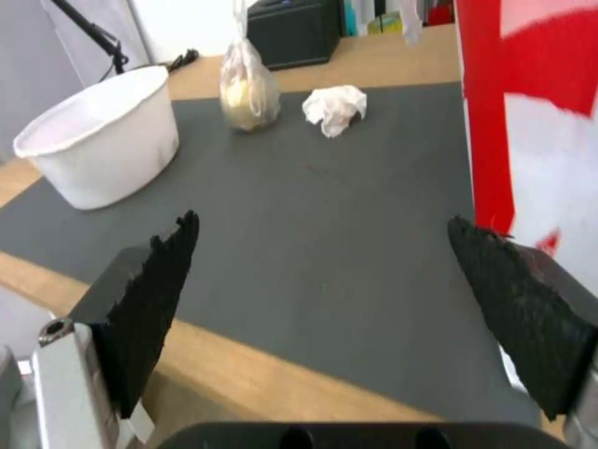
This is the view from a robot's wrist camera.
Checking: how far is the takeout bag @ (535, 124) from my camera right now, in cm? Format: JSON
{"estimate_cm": 13.7}
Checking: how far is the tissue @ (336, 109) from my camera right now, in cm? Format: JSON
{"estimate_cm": 42.3}
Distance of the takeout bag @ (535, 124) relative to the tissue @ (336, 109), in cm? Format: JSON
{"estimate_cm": 30.5}
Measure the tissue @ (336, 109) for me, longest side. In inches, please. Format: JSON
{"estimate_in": 3.3}
